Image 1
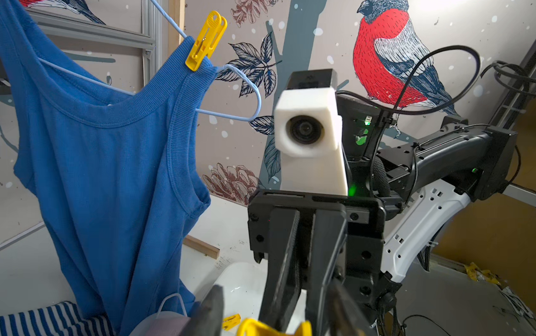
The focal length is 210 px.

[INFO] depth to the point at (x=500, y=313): 0.575m
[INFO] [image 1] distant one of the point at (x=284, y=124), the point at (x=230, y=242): the point at (x=230, y=242)
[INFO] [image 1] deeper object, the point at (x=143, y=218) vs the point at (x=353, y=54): the point at (x=353, y=54)
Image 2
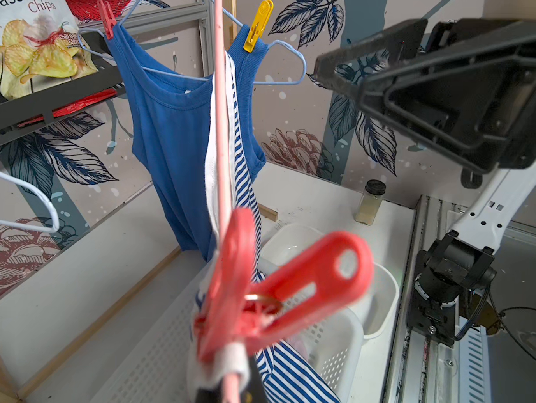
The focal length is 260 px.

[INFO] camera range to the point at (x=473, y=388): 0.477m
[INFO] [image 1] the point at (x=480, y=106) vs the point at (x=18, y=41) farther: the point at (x=480, y=106)
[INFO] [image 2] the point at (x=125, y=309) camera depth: 0.495m
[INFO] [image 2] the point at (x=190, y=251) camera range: 0.613m
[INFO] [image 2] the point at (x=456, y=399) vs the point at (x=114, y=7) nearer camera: the point at (x=456, y=399)
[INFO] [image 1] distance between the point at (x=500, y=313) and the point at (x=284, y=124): 0.866m
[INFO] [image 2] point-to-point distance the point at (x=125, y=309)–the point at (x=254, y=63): 0.487m
